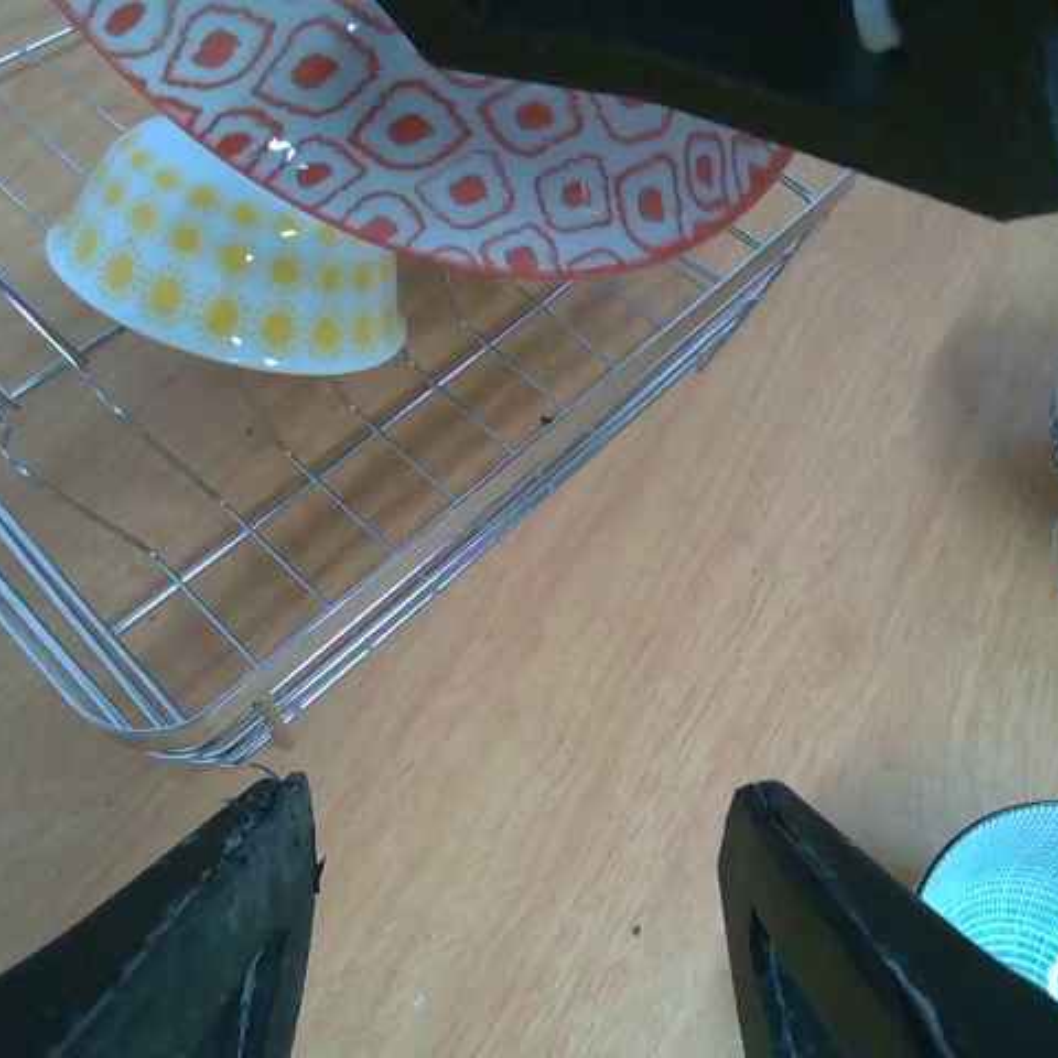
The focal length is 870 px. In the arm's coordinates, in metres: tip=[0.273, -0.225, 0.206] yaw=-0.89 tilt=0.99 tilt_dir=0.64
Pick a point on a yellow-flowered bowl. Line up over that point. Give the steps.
Yellow-flowered bowl: pixel (175, 243)
Going straight down, the gripper lands at: (482, 961)
Offset right in the image ≈ -0.097 m
Offset up in the image ≈ 0.176 m
Image right, in the arm's axes = (cos(yaw), sin(yaw)) = (cos(-0.89), sin(-0.89)) = (0.629, -0.777)
Image up, in the arm's axes = (-sin(yaw), cos(yaw)) = (0.777, 0.629)
Move = offset right · image right + offset up · image up = -0.097 · (0.629, -0.777) + 0.176 · (0.777, 0.629) = (0.076, 0.186) m
New position = tip + move = (0.273, -0.225) + (0.076, 0.186) = (0.349, -0.039) m
Length of the move = √(0.076² + 0.186²) = 0.201 m
Lined up already (within 0.02 m)? 0.201 ≥ 0.02, so no
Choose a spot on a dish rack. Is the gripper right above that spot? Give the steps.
Dish rack: pixel (195, 538)
Going straight down, the gripper lands at: (482, 961)
Offset right in the image ≈ -0.115 m
Offset up in the image ≈ 0.143 m
Image right, in the arm's axes = (cos(yaw), sin(yaw)) = (cos(-0.89), sin(-0.89)) = (0.629, -0.777)
Image up, in the arm's axes = (-sin(yaw), cos(yaw)) = (0.777, 0.629)
Move = offset right · image right + offset up · image up = -0.115 · (0.629, -0.777) + 0.143 · (0.777, 0.629) = (0.039, 0.179) m
New position = tip + move = (0.273, -0.225) + (0.039, 0.179) = (0.312, -0.046) m
Length of the move = √(0.039² + 0.179²) = 0.183 m
Lined up (within 0.02 m)? 0.183 ≥ 0.02, so no
